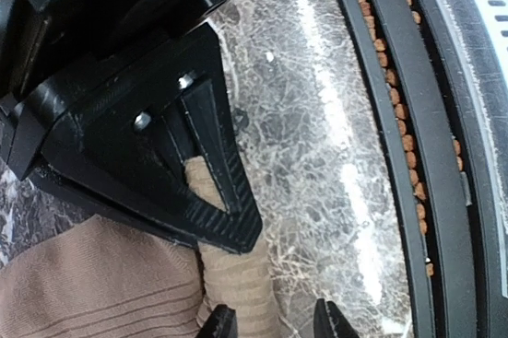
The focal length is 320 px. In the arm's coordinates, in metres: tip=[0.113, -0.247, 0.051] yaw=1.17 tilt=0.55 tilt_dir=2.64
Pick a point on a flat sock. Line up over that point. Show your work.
Flat sock: pixel (101, 295)
Going straight down, the gripper lands at: (272, 296)
Error right in the picture ≈ -0.080 m
Error up in the picture ≈ -0.009 m
Picture right, in the arm's axes = (cos(yaw), sin(yaw)) = (cos(1.17), sin(1.17)) = (0.390, 0.921)
Picture up, in the arm's axes = (-sin(yaw), cos(yaw)) = (-0.921, 0.390)
Move = error right · picture right + error up · picture up = -0.080 · (0.390, 0.921) + (-0.009) · (-0.921, 0.390) = (-0.023, -0.077) m
Goal = tip + move = (0.113, -0.247) + (-0.023, -0.077) = (0.090, -0.324) m
Length of the move = √((-0.023)² + (-0.077)²) = 0.080 m
Lined up before moving (within 0.02 m)? 0.080 ≥ 0.02, so no
